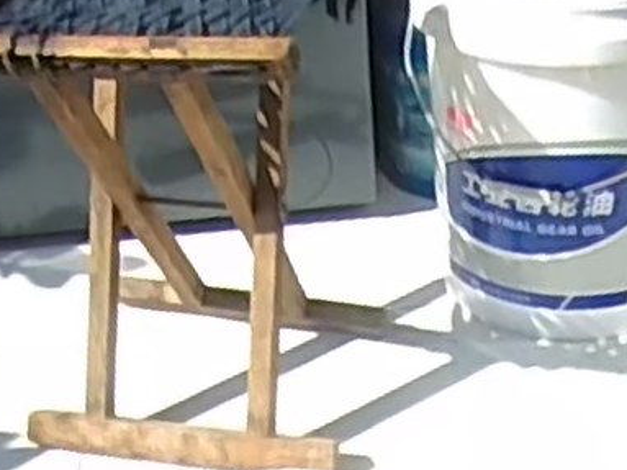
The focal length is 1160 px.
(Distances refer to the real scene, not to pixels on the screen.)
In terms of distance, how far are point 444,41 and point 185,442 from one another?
1.474ft

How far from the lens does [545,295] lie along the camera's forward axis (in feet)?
3.917

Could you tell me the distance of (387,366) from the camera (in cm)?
120.7

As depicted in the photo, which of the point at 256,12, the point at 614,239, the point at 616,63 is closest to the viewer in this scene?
the point at 256,12

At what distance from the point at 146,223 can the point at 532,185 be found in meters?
0.379

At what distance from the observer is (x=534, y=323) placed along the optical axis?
1.228 meters

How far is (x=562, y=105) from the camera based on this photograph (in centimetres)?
106.8

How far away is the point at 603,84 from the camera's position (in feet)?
3.440

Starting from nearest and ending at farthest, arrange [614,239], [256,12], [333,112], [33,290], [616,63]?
[256,12]
[616,63]
[614,239]
[33,290]
[333,112]

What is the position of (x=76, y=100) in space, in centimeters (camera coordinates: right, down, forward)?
(-19.8, -11.2, 97.0)

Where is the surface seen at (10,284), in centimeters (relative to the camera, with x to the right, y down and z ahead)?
(-37.0, 6.0, 140.4)

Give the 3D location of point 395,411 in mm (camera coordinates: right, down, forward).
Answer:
(80, 173, 1137)

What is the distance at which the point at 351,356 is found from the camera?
4.009 ft

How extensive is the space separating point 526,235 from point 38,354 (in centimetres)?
54.4

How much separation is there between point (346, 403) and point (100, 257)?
0.280 m

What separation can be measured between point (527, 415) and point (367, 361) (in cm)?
18.8

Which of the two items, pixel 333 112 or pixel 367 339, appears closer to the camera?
pixel 367 339

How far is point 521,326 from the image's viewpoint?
1.229m

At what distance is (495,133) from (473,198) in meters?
0.096

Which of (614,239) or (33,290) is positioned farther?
(33,290)

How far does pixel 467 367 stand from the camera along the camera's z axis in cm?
120.4

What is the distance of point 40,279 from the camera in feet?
4.610
